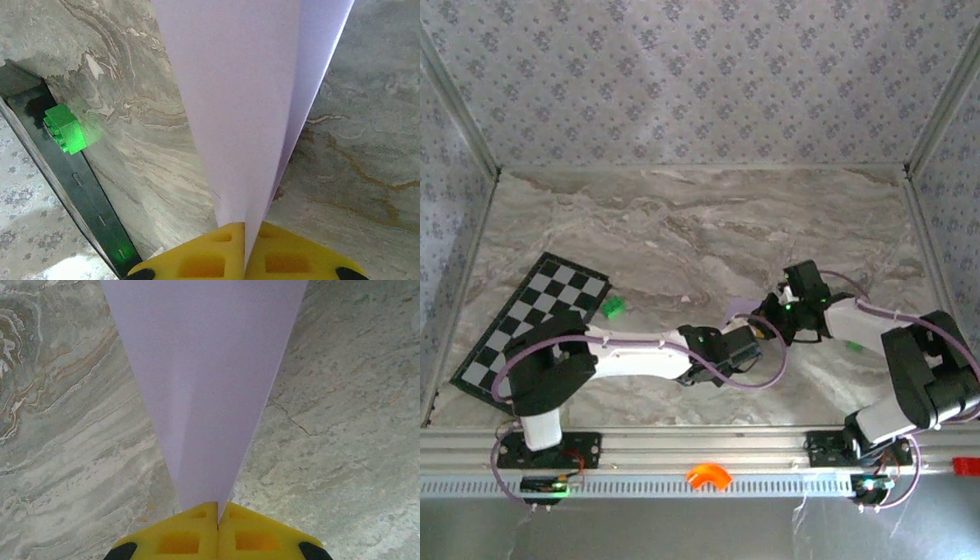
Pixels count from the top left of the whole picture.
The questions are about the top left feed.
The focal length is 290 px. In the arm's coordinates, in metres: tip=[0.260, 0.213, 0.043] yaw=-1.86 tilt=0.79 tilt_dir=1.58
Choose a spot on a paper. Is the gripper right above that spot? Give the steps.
Paper: at (255, 72)
Spot straight below the gripper: (298, 183)
Error right in the image ≈ -0.020 m
Error up in the image ≈ 0.041 m
Image right, in the arm's axes = (cos(yaw), sin(yaw)) = (cos(-1.86), sin(-1.86)) = (-0.285, -0.958)
Image up, in the arm's axes = (-sin(yaw), cos(yaw)) = (0.958, -0.285)
Move = error right · image right + error up · image up = -0.020 · (-0.285, -0.958) + 0.041 · (0.958, -0.285) = (0.045, 0.007) m
New position = tip + move = (0.260, 0.213) + (0.045, 0.007) = (0.305, 0.220) m
Length of the move = √(0.045² + 0.007²) = 0.046 m
Lined up (within 0.02 m)? 0.046 ≥ 0.02, so no
